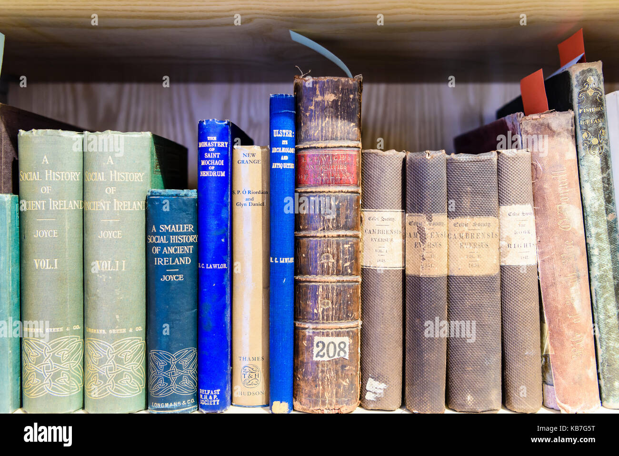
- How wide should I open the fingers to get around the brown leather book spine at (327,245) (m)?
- approximately 0.052 meters
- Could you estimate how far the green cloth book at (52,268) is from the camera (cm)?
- approximately 40.1 centimeters
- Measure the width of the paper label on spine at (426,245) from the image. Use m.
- approximately 0.033 meters
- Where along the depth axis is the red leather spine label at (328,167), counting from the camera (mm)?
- approximately 401 millimeters
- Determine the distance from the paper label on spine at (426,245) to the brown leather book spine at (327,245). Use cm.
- approximately 8.1 centimeters
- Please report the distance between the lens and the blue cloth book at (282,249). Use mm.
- approximately 406 millimeters
